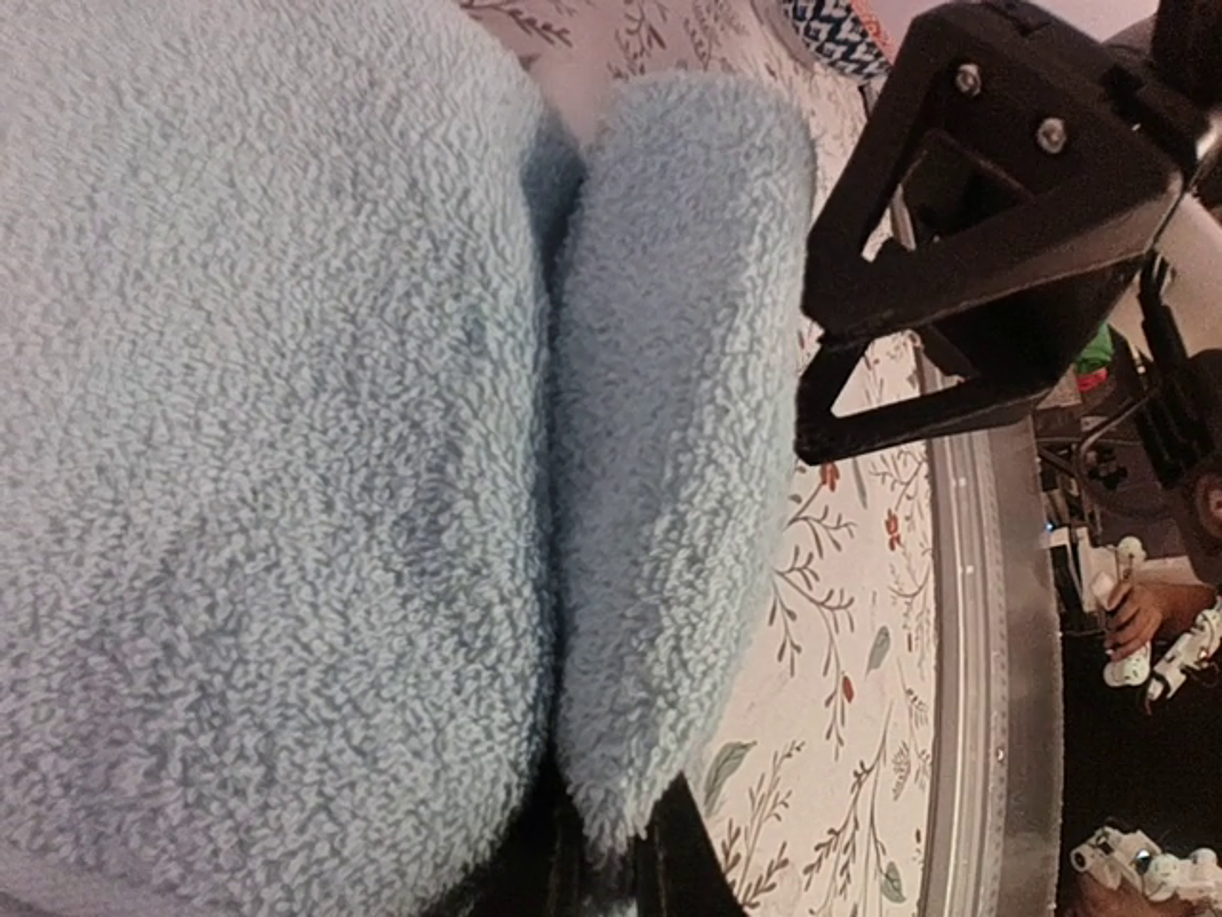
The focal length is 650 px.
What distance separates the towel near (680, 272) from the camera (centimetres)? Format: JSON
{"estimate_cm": 9.7}
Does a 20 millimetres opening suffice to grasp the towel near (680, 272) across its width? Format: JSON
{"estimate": false}
